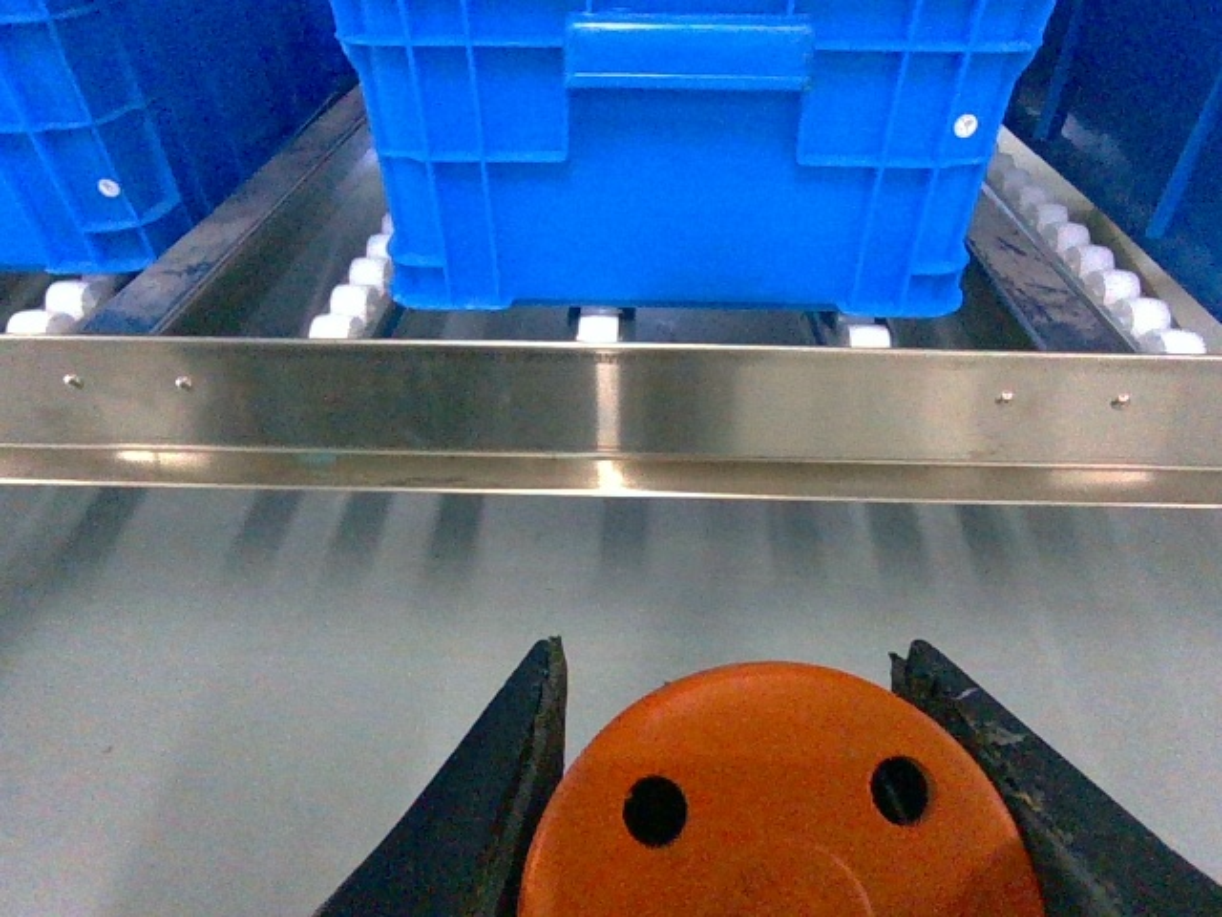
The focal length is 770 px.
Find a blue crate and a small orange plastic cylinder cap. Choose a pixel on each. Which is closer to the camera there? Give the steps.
Blue crate: pixel (583, 151), depth ≈ 34.7 cm
Small orange plastic cylinder cap: pixel (774, 788), depth ≈ 6.9 cm
Comparison: 6.9 < 34.7
Answer: small orange plastic cylinder cap
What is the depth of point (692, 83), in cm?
31.1
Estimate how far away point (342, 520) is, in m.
0.788
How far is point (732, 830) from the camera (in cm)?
6.7
